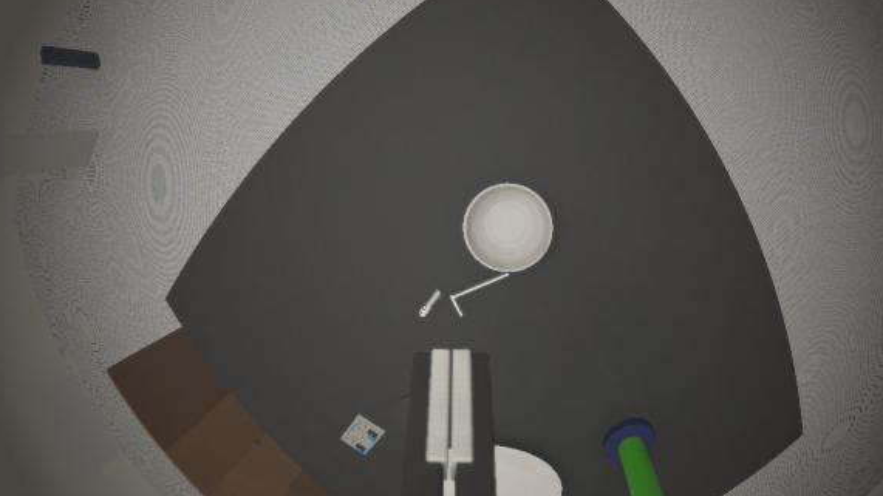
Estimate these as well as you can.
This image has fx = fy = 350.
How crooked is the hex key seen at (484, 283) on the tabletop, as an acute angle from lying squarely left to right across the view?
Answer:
Approximately 27 deg.
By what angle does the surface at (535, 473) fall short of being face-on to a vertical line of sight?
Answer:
Approximately 20 deg.
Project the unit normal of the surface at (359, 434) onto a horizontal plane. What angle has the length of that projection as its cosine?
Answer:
Approximately 90 deg.
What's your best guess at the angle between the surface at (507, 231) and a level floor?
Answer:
Approximately 0 deg.
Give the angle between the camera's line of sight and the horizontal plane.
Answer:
Approximately 74 deg.
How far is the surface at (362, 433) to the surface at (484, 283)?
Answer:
Approximately 35.4 cm.
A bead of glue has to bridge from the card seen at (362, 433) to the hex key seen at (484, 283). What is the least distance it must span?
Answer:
Approximately 26.0 cm.
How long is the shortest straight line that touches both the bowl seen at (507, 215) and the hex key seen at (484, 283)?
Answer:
Approximately 2.2 cm.
